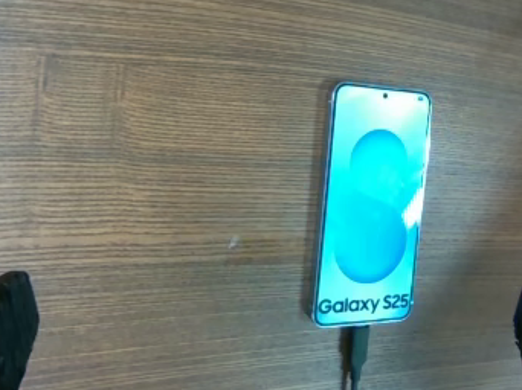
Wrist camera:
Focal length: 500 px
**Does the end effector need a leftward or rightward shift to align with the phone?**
Right, as far as I can tell.

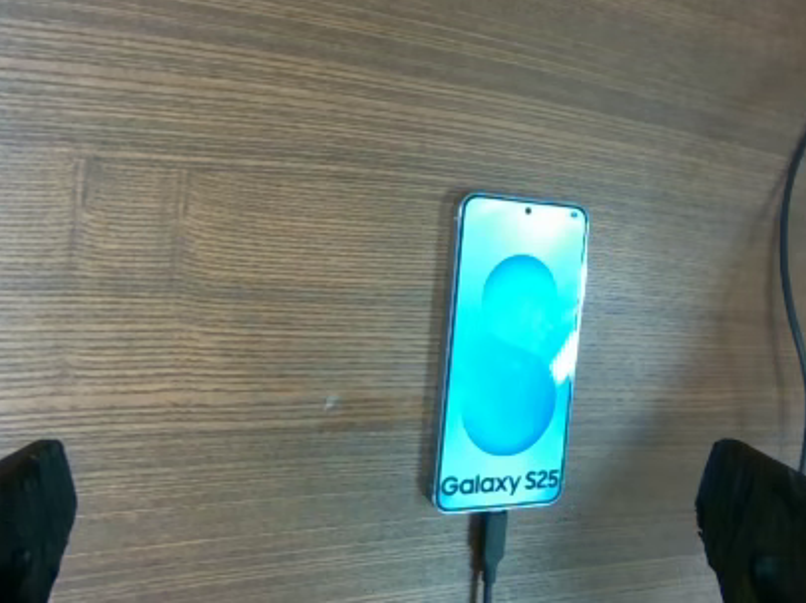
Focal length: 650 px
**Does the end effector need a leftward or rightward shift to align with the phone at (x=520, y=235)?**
Right, as far as I can tell.

